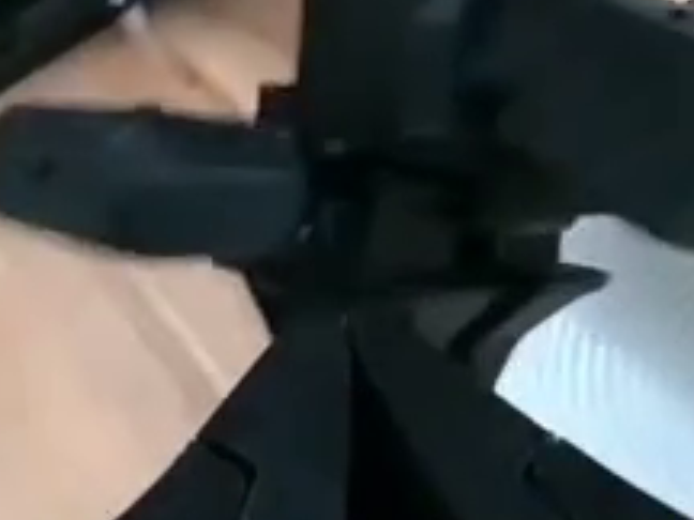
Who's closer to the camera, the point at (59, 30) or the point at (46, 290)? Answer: point at (46, 290)
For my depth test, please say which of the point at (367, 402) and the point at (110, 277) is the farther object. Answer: point at (110, 277)
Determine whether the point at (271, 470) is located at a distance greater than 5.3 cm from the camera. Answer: yes
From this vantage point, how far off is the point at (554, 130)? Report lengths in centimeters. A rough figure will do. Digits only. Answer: 19
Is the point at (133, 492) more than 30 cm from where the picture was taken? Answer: yes
